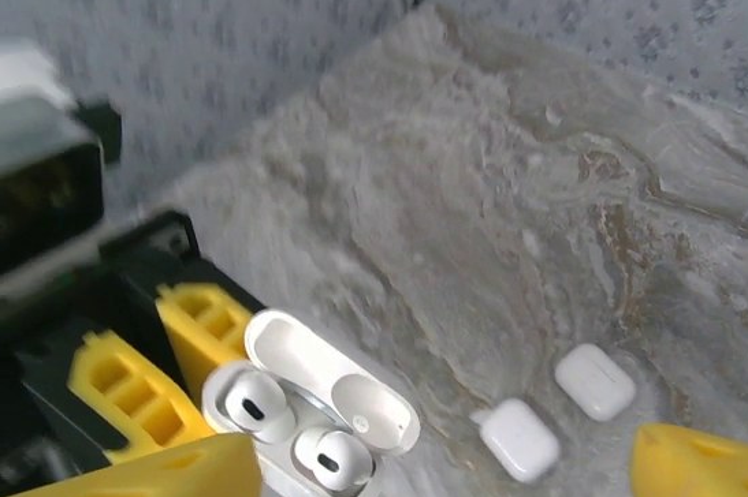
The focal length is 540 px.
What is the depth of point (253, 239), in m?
0.614
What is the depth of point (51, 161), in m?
0.138
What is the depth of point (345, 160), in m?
0.658
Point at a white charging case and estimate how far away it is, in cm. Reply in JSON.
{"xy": [331, 391], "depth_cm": 15.6}
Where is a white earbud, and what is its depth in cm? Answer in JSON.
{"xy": [341, 462], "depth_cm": 14.5}
